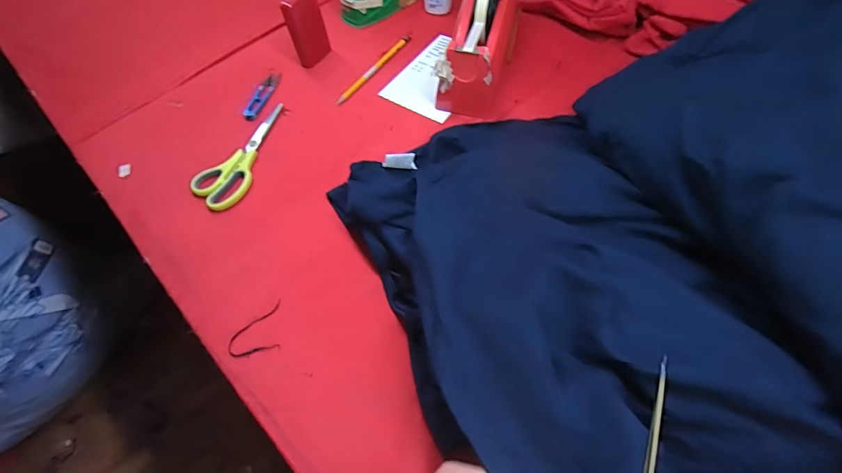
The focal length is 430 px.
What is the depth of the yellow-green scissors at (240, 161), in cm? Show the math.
Opposite edges: (189, 188), (284, 107)
Real size across the view ≈ 16.7 cm
Size in pixels = √((284 − 189)² + (188 − 107)²) = 125 px
Distance from the camera = focal length × real size ÷ size in pixels = 430 × 16.7 ÷ 125 = 57.4 cm
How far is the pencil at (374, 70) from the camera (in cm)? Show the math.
Opposite edges: (337, 104), (409, 35)
Real size across the view ≈ 15.1 cm
Size in pixels = √((409 − 337)² + (104 − 35)²) = 100 px
Distance from the camera = focal length × real size ÷ size in pixels = 430 × 15.1 ÷ 100 = 64.9 cm
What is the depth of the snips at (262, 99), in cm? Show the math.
Opposite edges: (276, 73), (245, 119)
Real size across the view ≈ 8.2 cm
Size in pixels = √((276 − 245)² + (119 − 73)²) = 55 px
Distance from the camera = focal length × real size ÷ size in pixels = 430 × 8.2 ÷ 55 = 64.1 cm
